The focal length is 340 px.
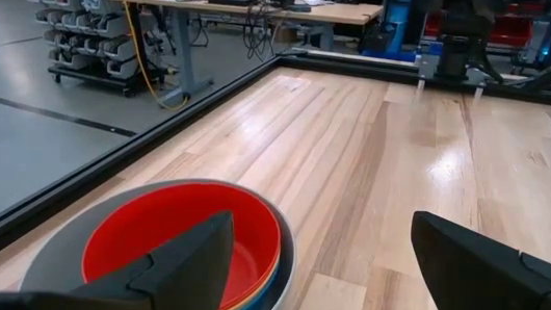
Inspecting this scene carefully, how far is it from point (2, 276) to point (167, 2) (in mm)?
2594

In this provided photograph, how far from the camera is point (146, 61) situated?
9.960 ft

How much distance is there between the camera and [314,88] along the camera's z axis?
2.121ft

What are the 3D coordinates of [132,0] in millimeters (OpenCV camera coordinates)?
(-1065, -1152, 2618)

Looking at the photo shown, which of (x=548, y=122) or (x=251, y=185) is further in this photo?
(x=548, y=122)

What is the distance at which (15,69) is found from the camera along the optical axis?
346.2 cm

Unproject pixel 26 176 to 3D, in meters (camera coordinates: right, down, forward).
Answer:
(-1.382, 0.121, 1.933)

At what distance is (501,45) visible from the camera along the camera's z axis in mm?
4365

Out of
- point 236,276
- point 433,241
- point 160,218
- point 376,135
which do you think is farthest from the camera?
point 376,135

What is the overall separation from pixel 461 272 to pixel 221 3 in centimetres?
263.0

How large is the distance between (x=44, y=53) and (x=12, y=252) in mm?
4500

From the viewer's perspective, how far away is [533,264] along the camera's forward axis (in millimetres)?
65

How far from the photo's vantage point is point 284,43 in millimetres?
3457

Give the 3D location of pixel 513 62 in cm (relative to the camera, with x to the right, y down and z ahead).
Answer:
(308.6, -119.8, 421.6)

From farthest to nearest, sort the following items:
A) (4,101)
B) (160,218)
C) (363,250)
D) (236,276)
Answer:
(4,101), (363,250), (160,218), (236,276)

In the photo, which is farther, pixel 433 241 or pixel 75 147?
pixel 75 147

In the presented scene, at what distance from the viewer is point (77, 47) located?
301.0 cm

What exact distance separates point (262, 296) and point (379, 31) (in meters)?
2.99

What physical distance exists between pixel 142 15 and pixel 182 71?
0.65m

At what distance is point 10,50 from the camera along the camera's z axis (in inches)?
156.16

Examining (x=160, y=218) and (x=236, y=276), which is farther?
(x=160, y=218)

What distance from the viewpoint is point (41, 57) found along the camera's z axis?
3813 millimetres

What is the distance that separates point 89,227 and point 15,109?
3.08 metres
